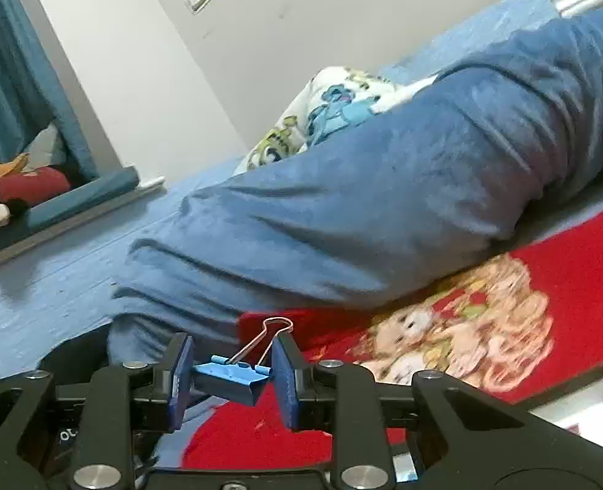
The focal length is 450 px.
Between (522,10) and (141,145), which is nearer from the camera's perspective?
(522,10)

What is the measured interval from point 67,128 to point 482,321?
1271 millimetres

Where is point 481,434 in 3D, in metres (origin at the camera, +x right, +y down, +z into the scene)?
(0.031, 0.031, 0.067)

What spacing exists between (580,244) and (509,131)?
0.188 m

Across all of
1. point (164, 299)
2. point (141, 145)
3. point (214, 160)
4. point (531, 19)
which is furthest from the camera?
point (214, 160)

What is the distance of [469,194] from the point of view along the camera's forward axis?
2.044ft

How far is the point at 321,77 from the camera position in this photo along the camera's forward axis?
1.085 meters

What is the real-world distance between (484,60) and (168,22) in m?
1.285

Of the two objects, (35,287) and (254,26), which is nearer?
(35,287)

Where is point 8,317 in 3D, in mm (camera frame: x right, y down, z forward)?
(-668, 175, 887)

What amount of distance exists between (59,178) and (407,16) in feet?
3.408

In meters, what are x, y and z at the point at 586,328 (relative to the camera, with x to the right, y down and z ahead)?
(0.306, 0.088, 0.410)

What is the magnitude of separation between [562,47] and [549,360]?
44.6cm

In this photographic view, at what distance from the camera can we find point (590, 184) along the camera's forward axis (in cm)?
69.7

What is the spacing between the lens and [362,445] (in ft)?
0.221

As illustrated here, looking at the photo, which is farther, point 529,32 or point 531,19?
point 531,19

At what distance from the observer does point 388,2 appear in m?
1.095

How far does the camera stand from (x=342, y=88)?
1018 millimetres

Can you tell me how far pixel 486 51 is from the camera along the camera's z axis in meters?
0.616

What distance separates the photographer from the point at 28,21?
1187mm

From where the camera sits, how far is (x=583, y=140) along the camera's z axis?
594mm

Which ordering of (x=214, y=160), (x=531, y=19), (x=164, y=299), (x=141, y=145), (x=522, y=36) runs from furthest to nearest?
(x=214, y=160) → (x=141, y=145) → (x=531, y=19) → (x=164, y=299) → (x=522, y=36)

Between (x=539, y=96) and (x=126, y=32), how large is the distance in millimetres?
1320
